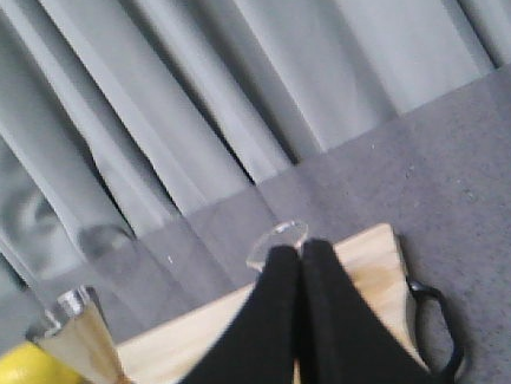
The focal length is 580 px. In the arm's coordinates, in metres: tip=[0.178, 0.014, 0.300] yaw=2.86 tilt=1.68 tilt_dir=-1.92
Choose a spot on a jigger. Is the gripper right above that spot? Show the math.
Jigger: pixel (71, 331)
Where the gripper would land: below the picture
Gap right in the picture ≈ -0.188 m
Gap up in the picture ≈ 0.201 m
Picture right, in the arm's axes = (cos(yaw), sin(yaw)) = (cos(2.86), sin(2.86)) = (-0.961, 0.278)
Picture up, in the arm's axes = (-sin(yaw), cos(yaw)) = (-0.278, -0.961)
Move = gap right × picture right + gap up × picture up = -0.188 × (-0.961, 0.278) + 0.201 × (-0.278, -0.961) = (0.125, -0.245) m
Target = tip + move = (0.178, 0.014) + (0.125, -0.245) = (0.303, -0.231) m
Length of the move = √(0.125² + (-0.245)²) = 0.275 m
Lined up (within 0.02 m)? 0.275 ≥ 0.02, so no
